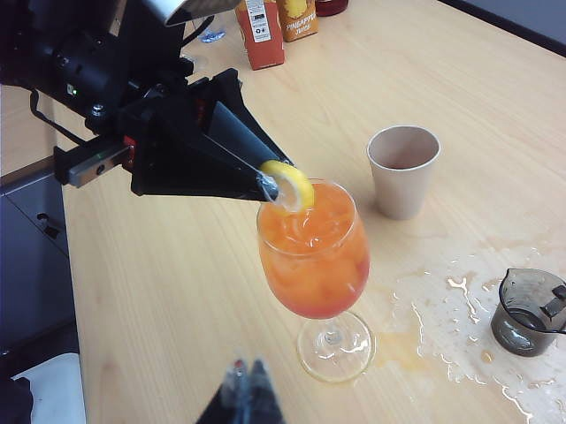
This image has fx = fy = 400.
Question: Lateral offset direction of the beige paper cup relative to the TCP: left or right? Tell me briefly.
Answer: Pretty sure it's right.

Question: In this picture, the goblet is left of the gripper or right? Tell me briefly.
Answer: Right.

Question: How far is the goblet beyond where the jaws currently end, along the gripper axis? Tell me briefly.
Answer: About 5 inches along the axis.

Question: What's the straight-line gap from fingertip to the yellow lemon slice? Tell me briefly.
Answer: Close to 7 inches.

